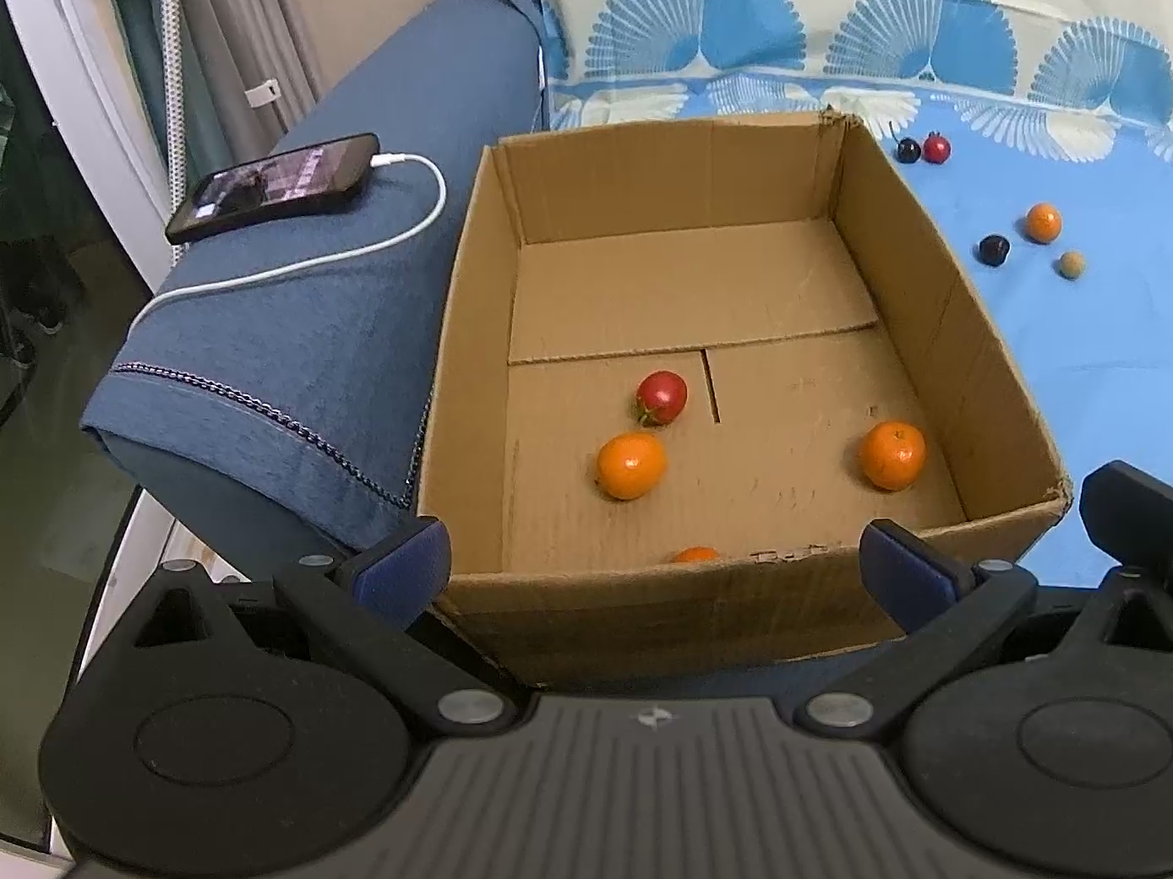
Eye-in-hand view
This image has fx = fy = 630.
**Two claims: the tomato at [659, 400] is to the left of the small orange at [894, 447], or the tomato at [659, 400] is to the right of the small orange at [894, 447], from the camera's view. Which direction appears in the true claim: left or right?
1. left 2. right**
1

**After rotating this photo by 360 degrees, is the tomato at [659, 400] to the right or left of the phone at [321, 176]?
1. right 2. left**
1

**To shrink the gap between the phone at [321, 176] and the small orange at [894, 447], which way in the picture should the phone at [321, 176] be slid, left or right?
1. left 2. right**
2

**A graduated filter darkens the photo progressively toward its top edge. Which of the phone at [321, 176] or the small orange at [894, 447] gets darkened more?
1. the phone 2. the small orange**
1

